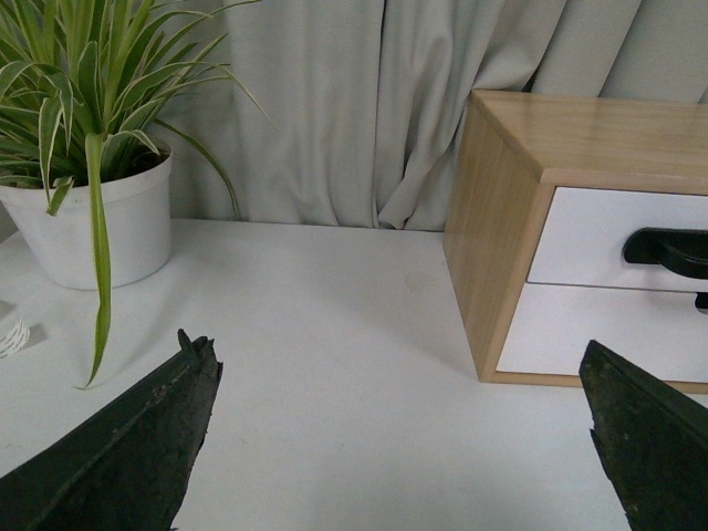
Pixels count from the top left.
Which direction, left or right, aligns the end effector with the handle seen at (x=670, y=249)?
right
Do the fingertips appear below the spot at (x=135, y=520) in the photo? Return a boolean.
false
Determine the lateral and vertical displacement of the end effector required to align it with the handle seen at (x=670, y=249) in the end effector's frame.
right 212 millimetres; down 69 millimetres
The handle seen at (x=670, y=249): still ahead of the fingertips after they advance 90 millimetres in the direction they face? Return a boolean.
true
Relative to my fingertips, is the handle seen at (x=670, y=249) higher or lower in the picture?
higher
